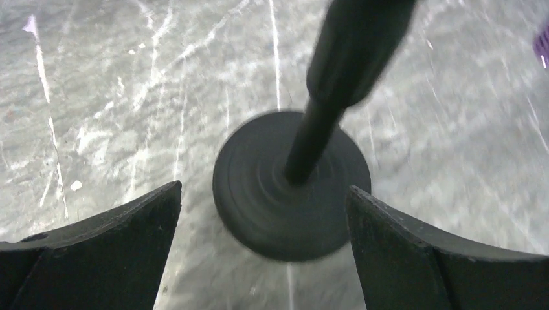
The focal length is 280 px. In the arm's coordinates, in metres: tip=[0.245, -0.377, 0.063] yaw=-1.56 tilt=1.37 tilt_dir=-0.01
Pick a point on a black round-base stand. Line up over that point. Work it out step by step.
Black round-base stand: at (291, 184)
Going straight down, the gripper lands at: (257, 208)
Error right in the image ≈ 0.021 m
Error up in the image ≈ 0.017 m
Image right, in the arm's axes = (cos(yaw), sin(yaw)) = (cos(-1.56), sin(-1.56)) = (0.011, -1.000)
Image up, in the arm's axes = (-sin(yaw), cos(yaw)) = (1.000, 0.011)
Move = error right × image right + error up × image up = 0.021 × (0.011, -1.000) + 0.017 × (1.000, 0.011) = (0.017, -0.021) m
New position = tip + move = (0.245, -0.377) + (0.017, -0.021) = (0.262, -0.398) m
Length of the move = √(0.017² + (-0.021)²) = 0.027 m
Lined up already (within 0.02 m)? 0.027 ≥ 0.02, so no
